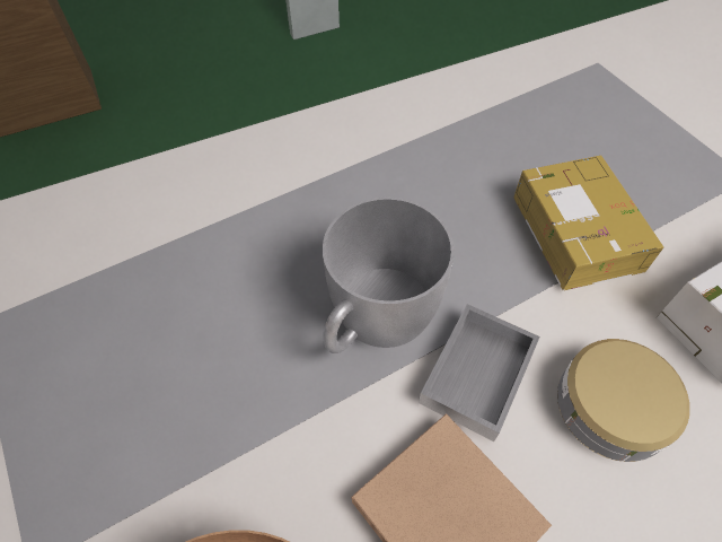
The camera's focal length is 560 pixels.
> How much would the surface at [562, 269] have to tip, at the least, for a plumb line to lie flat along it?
0 degrees
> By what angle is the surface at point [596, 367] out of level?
0 degrees
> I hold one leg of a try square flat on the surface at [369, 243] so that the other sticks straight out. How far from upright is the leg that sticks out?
84 degrees
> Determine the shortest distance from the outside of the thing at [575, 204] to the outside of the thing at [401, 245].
11 centimeters
